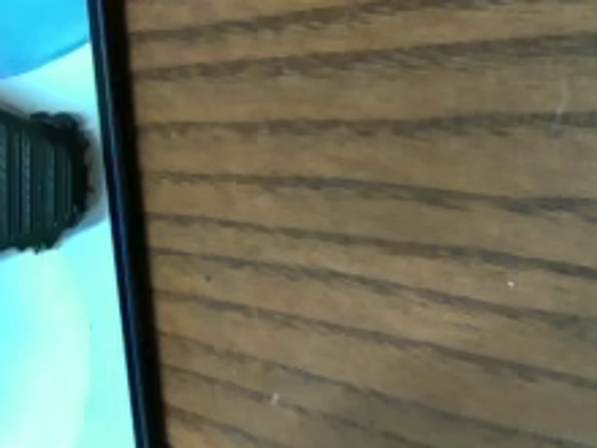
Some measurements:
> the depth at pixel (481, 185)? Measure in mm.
about 117 millimeters
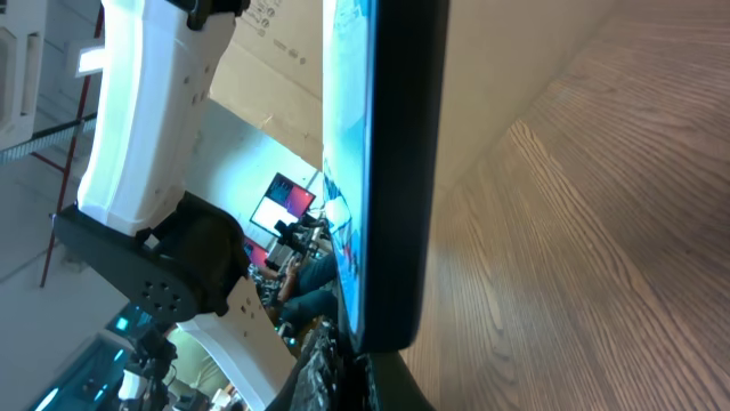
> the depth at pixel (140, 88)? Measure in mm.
about 229 millimeters
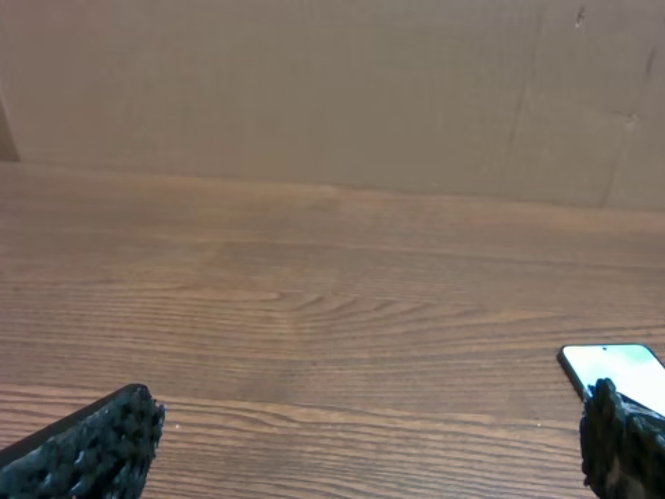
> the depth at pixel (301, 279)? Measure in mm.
about 429 millimeters
